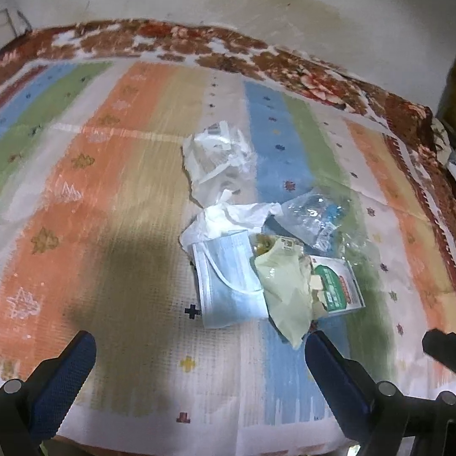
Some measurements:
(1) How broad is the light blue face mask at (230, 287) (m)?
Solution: 0.060
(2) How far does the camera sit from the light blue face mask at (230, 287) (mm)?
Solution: 247
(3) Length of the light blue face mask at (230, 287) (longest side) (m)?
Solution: 0.087
